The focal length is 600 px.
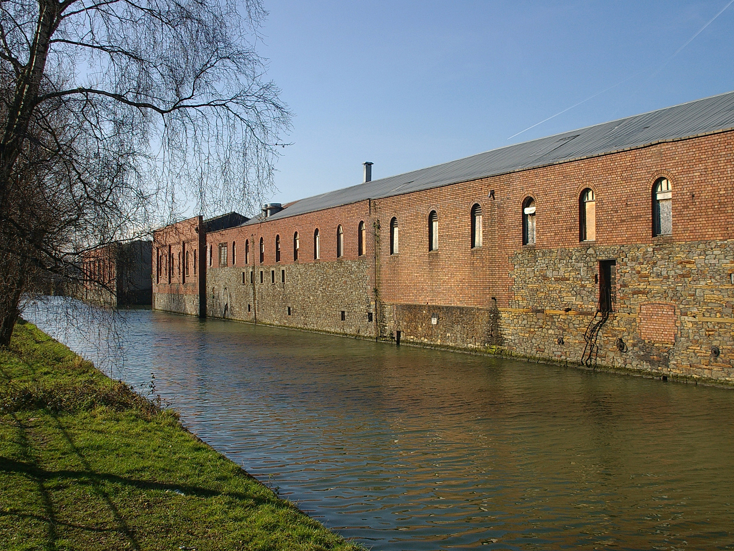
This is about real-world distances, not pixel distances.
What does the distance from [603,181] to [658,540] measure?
11.6m

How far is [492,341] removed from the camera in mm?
18138

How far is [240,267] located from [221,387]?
86.4 feet

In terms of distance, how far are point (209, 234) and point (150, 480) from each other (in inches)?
145

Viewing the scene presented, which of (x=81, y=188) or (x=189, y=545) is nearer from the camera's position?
(x=189, y=545)

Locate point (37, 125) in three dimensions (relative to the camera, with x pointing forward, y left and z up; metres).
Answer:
(6.07, 3.35, 1.52)

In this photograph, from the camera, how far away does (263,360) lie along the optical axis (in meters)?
17.5

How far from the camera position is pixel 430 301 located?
2085 centimetres

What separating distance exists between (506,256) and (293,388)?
8231mm

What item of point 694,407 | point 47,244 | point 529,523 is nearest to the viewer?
point 529,523

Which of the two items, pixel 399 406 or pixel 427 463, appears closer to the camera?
pixel 427 463

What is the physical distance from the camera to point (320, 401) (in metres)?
11.2

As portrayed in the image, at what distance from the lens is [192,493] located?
5.34 meters

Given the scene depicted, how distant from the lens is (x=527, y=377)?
14.1 metres

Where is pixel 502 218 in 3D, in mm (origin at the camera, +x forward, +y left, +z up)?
(18033, -4028, 1696)

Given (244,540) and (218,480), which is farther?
(218,480)

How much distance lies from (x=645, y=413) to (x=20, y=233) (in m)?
9.49

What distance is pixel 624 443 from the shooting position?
8.27 metres

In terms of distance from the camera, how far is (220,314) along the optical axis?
4098 cm

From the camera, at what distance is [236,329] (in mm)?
31103

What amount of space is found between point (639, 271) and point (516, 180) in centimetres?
478

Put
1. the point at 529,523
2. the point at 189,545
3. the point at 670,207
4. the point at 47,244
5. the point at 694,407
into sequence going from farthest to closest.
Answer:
the point at 670,207 → the point at 694,407 → the point at 47,244 → the point at 529,523 → the point at 189,545

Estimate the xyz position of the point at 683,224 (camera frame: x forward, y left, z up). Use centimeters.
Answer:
(1329, -691, 112)
